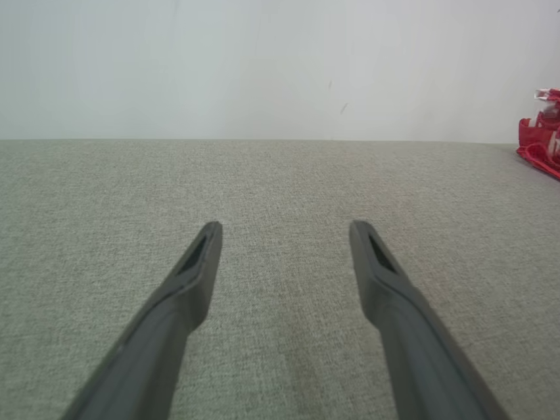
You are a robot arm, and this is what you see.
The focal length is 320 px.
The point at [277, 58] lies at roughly 448mm from the camera.
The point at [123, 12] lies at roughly 379mm from the camera.
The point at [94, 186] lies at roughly 223mm from the camera.
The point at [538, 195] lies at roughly 281mm from the camera.
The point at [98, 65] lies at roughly 402mm from the camera.
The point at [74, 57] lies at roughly 391mm from the camera.
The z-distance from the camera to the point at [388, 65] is 490mm.
